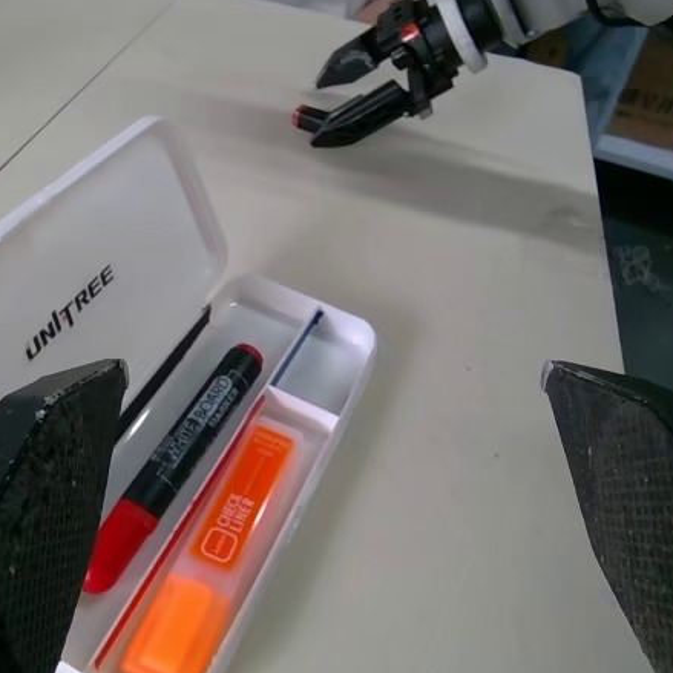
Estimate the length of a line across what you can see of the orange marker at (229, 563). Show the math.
Physical size ≈ 3.0 cm
Opposite edges: (186, 541), (254, 577)
Size in pixels = √((254 - 186)² + (577 - 541)²) = 77 px
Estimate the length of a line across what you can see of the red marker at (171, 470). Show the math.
Physical size ≈ 1.7 cm
Opposite edges: (150, 456), (184, 479)
Size in pixels = √((184 - 150)² + (479 - 456)²) = 41 px
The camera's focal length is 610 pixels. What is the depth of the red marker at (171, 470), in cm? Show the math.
Distance from the camera = focal length × physical size / size in pixels = 610 × 1.7 / 41 = 25.3 cm
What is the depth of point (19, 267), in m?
0.21
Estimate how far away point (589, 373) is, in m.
0.09
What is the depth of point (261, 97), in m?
0.47
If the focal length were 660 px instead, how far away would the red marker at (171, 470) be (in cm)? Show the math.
Distance from the camera = focal length × physical size / size in pixels = 660 × 1.7 / 41 = 27.4 cm
